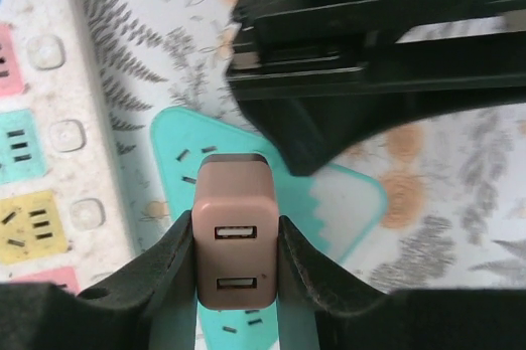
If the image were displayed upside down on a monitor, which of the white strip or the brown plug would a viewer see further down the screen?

the white strip

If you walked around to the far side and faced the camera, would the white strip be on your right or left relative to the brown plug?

right

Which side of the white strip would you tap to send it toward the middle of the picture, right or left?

left

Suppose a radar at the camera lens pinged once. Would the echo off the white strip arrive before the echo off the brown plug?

no

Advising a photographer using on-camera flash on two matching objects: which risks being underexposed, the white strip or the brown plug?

the white strip

